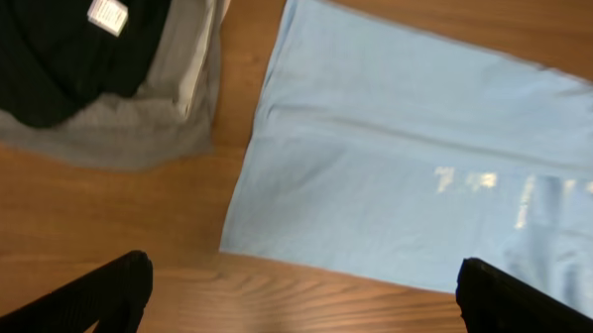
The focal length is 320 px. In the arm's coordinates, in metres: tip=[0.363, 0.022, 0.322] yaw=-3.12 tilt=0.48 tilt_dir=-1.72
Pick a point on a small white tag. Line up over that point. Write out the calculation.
Small white tag: pixel (108, 11)
Spot straight below the gripper: (282, 184)
Offset right in the image ≈ -0.170 m
Offset up in the image ≈ 0.172 m
Image right, in the arm's axes = (cos(yaw), sin(yaw)) = (cos(-3.12), sin(-3.12)) = (-1.000, -0.022)
Image up, in the arm's axes = (-sin(yaw), cos(yaw)) = (0.022, -1.000)
Move = offset right × image right + offset up × image up = -0.170 × (-1.000, -0.022) + 0.172 × (0.022, -1.000) = (0.174, -0.168) m
Target = tip + move = (0.363, 0.022) + (0.174, -0.168) = (0.537, -0.146) m
Distance to move = √(0.174² + (-0.168)²) = 0.242 m
Lined up already (within 0.02 m)? 0.242 ≥ 0.02, so no
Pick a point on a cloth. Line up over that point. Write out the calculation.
Cloth: pixel (431, 145)
Spot straight below the gripper: (282, 184)
Offset right in the image ≈ 0.198 m
Offset up in the image ≈ 0.054 m
Image right, in the arm's axes = (cos(yaw), sin(yaw)) = (cos(-3.12), sin(-3.12)) = (-1.000, -0.022)
Image up, in the arm's axes = (-sin(yaw), cos(yaw)) = (0.022, -1.000)
Move = offset right × image right + offset up × image up = 0.198 × (-1.000, -0.022) + 0.054 × (0.022, -1.000) = (-0.197, -0.058) m
Target = tip + move = (0.363, 0.022) + (-0.197, -0.058) = (0.166, -0.036) m
Distance to move = √((-0.197)² + (-0.058)²) = 0.205 m
Lined up already (within 0.02 m)? 0.205 ≥ 0.02, so no
